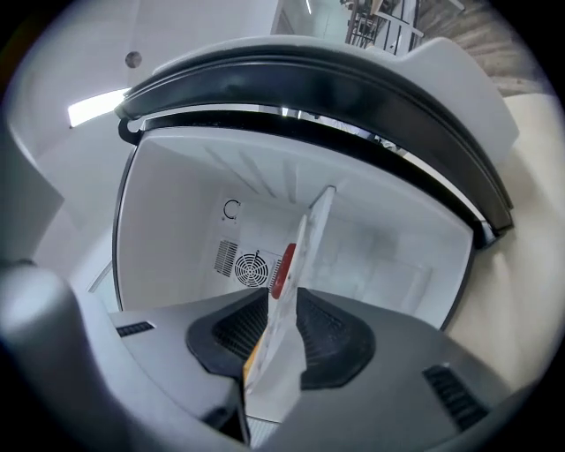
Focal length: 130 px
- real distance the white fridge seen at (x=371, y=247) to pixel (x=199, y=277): 429 mm
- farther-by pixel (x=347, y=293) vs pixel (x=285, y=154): 189 mm
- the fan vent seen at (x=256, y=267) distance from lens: 304 mm
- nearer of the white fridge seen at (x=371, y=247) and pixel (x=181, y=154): pixel (x=181, y=154)
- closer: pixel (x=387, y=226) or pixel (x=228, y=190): pixel (x=387, y=226)
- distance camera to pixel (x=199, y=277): 308 mm
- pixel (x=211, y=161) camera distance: 150 mm
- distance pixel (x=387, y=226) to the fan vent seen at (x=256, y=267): 279 mm
